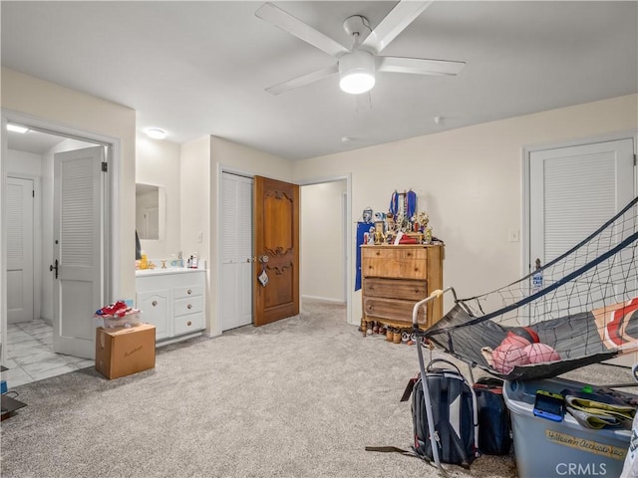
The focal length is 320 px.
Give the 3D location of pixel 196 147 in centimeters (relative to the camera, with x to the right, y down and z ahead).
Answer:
(-156, -116, 403)

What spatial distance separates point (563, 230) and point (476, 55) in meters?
2.00

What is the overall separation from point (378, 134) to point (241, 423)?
131 inches

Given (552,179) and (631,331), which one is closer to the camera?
(631,331)

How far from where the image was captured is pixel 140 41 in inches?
81.0

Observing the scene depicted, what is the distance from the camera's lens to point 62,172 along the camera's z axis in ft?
10.6

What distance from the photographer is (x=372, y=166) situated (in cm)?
435

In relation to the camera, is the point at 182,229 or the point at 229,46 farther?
the point at 182,229

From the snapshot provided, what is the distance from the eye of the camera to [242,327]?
4324mm

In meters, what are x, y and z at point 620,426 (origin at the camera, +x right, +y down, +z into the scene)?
(1.21, 0.75, 1.27)

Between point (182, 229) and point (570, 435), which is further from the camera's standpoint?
point (182, 229)

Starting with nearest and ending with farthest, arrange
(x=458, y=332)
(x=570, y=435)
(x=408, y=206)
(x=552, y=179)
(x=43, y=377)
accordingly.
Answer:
1. (x=570, y=435)
2. (x=458, y=332)
3. (x=43, y=377)
4. (x=552, y=179)
5. (x=408, y=206)

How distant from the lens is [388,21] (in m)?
1.54

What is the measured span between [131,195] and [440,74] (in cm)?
293

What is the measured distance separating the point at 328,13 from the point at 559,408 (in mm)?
2295

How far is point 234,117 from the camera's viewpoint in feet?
10.8

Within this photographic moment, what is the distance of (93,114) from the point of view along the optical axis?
287cm

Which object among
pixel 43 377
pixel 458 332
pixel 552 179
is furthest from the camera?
pixel 552 179

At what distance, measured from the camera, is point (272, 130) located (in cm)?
372

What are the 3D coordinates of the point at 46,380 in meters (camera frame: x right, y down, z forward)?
(-2.24, 1.17, 2.60)

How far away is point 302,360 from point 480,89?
9.63 feet

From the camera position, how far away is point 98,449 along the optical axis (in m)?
1.73

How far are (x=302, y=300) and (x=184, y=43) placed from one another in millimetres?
5025
